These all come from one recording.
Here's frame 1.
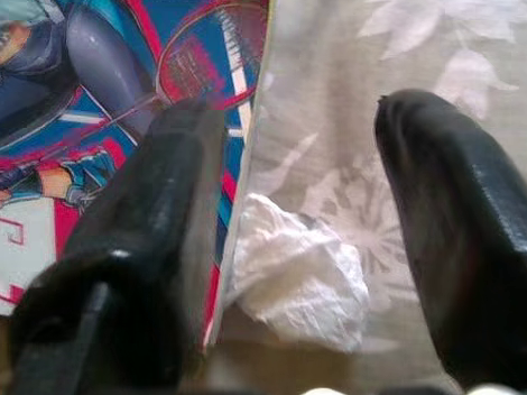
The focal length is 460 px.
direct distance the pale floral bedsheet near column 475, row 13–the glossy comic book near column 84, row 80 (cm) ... 16
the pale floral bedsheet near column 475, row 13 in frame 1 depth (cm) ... 19
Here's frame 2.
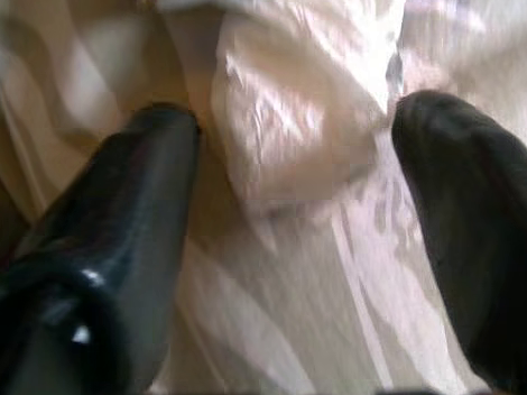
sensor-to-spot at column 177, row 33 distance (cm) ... 10
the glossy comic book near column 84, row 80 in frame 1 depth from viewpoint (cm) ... 17
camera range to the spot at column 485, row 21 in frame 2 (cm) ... 10
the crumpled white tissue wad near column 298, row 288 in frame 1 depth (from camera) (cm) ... 15
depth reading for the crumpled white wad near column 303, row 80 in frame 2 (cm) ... 9
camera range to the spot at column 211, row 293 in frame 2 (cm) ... 11
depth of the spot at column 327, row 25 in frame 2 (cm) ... 9
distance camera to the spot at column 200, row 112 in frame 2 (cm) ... 10
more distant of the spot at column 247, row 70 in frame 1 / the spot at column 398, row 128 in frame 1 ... spot at column 247, row 70 in frame 1
